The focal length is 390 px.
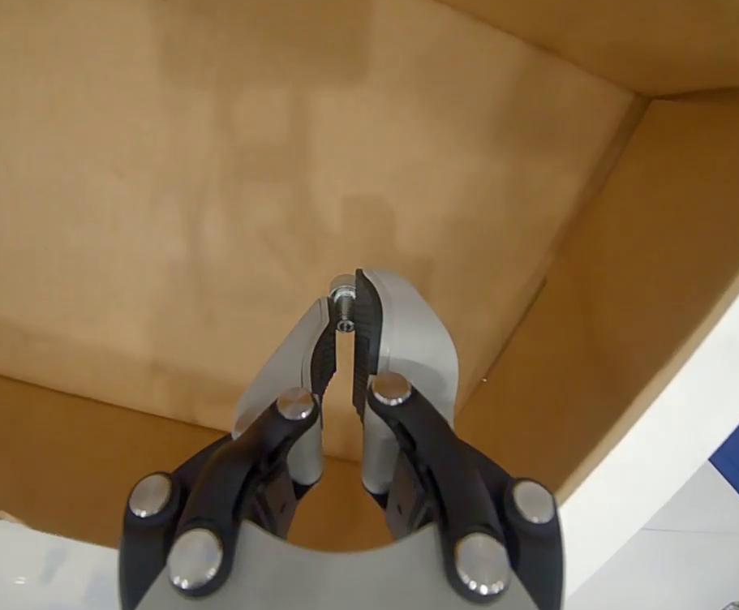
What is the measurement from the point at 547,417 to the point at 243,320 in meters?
0.123

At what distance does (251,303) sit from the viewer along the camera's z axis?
6.33 inches

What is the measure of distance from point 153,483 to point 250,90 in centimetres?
11.8

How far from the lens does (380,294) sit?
11.3 cm

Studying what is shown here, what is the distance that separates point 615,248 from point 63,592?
1.416 ft

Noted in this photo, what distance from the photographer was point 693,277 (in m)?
0.109

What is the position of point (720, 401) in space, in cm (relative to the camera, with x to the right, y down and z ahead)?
(19.2, 5.2, 22.2)

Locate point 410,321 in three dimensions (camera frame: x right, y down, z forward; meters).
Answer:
(0.012, 0.004, 0.108)

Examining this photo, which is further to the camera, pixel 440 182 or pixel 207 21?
pixel 440 182

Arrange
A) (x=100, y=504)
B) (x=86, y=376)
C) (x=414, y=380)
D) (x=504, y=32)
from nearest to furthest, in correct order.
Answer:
(x=414, y=380) < (x=504, y=32) < (x=100, y=504) < (x=86, y=376)

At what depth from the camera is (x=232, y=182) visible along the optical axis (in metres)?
0.137

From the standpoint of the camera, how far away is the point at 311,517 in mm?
178

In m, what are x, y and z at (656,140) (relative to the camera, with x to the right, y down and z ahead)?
(0.095, -0.055, 0.132)

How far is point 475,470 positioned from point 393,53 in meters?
0.122

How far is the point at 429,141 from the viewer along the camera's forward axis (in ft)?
0.450

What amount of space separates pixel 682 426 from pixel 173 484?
266 mm

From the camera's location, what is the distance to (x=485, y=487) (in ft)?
0.239

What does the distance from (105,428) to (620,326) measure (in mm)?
212

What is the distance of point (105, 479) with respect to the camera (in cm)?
15.6

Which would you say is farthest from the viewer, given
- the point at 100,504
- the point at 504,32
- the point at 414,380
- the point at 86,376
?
the point at 86,376

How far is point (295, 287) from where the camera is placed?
0.522 feet

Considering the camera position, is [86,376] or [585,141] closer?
[585,141]

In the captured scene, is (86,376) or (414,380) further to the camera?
(86,376)
